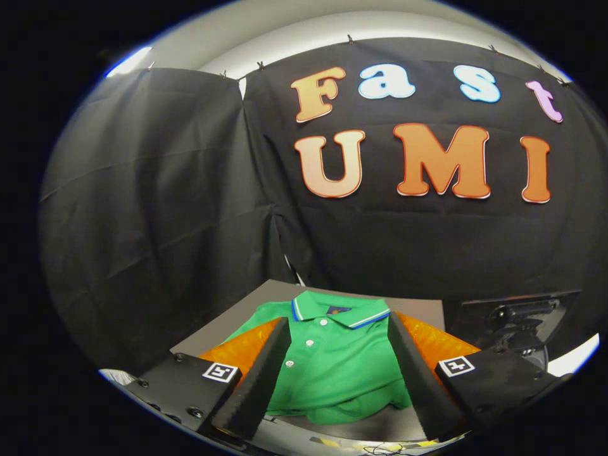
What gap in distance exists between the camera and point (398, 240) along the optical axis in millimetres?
772

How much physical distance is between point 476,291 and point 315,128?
43.46 inches

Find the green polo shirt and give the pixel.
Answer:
[338, 361]

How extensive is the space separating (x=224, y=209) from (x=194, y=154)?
289 mm

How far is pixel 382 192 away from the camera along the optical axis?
2.415ft

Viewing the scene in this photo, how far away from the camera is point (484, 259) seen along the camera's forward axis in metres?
0.583

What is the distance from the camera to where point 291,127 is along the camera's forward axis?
81.9cm

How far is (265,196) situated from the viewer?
3.149 feet

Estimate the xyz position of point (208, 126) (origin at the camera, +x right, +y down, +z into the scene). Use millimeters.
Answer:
(-412, -463, 660)

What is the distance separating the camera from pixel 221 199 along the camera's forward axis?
77.6 cm

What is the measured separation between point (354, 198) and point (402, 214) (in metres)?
0.206

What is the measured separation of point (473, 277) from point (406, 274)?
0.319 m

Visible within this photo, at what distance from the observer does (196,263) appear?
0.691 metres

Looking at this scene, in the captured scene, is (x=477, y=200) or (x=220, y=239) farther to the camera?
(x=220, y=239)

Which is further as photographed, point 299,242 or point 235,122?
point 299,242

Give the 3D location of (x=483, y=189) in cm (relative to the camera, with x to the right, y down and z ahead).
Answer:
(65.4, -17.5, 52.1)

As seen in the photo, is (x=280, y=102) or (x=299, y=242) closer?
(x=280, y=102)

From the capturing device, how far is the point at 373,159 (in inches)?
27.83
